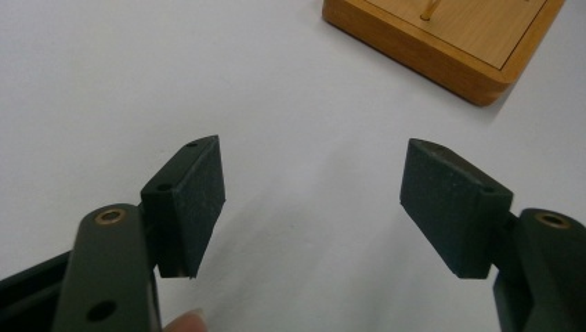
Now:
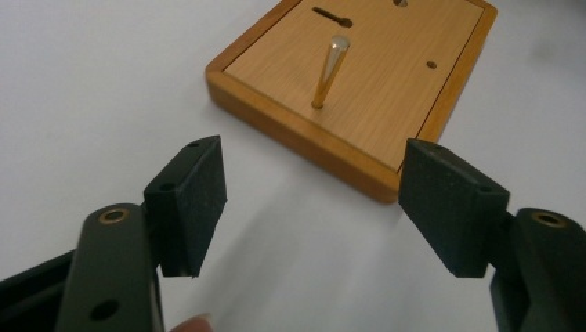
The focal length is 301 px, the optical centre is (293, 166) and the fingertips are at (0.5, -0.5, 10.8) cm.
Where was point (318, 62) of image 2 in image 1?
out of view
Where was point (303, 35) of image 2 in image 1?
out of view
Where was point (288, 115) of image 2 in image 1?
[401, 22]
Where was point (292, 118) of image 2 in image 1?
[404, 24]
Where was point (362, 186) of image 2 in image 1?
[463, 85]
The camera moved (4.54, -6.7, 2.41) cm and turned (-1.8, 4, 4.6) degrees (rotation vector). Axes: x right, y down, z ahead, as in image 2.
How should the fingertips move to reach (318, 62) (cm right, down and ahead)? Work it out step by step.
Same point in image 1: out of view, so can't triangulate
Depth by eye ≈ 16.7 cm
Right of the camera = (x − centre x) × depth / focal length = (318 − 293) × 16.7 / 301 = 1.4 cm
Down from the camera = (y − centre y) × depth / focal length = (62 − 166) × 16.7 / 301 = -5.8 cm
Offset = (right, down, depth) − fingertips = (1.4, -5.8, 16.7) − (0.5, -0.5, 10.8) = (0.9, -5.3, 5.9) cm
If I closed now, would that point be between the fingertips? no
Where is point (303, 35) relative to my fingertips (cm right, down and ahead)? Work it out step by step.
Same point in image 1: out of view, so can't triangulate
Depth by eye ≈ 17.5 cm
Right of the camera = (x − centre x) × depth / focal length = (303 − 293) × 17.5 / 301 = 0.6 cm
Down from the camera = (y − centre y) × depth / focal length = (35 − 166) × 17.5 / 301 = -7.6 cm
Offset = (right, down, depth) − fingertips = (0.6, -7.6, 17.5) − (0.5, -0.5, 10.8) = (0.1, -7.1, 6.7) cm
If I closed now, would that point be between the fingertips? no
